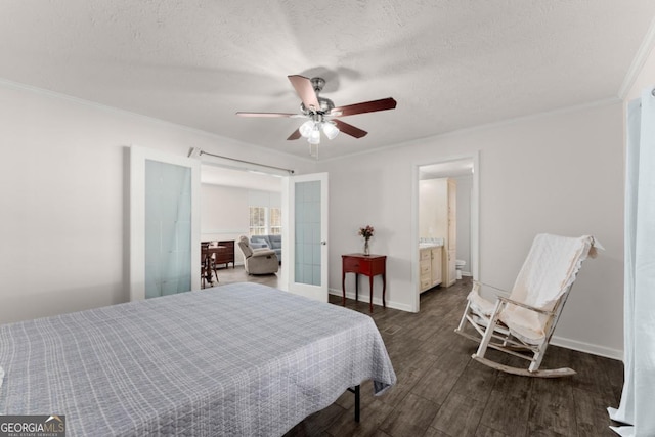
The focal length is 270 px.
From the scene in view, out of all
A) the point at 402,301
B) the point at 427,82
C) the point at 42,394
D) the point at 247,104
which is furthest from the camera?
the point at 402,301

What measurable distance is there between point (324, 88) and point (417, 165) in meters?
2.02

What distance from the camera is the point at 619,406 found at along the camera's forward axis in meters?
1.79

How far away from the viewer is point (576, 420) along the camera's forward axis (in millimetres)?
1728

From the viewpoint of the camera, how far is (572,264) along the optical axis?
218cm

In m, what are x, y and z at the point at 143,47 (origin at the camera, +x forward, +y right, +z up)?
(1.79, -1.22, 1.13)

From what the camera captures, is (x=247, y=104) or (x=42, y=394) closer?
(x=42, y=394)

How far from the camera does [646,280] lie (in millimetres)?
1361

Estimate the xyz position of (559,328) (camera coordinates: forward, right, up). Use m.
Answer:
(2.76, 2.38, -1.12)

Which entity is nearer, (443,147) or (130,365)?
(130,365)

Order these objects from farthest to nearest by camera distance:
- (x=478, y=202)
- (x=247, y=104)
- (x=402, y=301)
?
1. (x=402, y=301)
2. (x=478, y=202)
3. (x=247, y=104)

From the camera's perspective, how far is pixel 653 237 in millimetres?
1336

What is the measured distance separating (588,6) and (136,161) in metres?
3.64

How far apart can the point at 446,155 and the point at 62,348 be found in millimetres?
3885

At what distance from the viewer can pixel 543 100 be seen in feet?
8.37

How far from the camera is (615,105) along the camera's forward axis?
252 centimetres

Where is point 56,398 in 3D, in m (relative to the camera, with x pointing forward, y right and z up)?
(0.95, -0.96, -0.64)

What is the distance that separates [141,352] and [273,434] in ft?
2.43

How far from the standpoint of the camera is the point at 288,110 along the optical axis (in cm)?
275

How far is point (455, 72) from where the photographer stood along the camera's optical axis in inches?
81.3

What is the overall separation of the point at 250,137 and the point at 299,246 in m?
1.88

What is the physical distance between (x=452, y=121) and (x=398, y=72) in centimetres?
134

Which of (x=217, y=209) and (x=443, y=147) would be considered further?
(x=217, y=209)
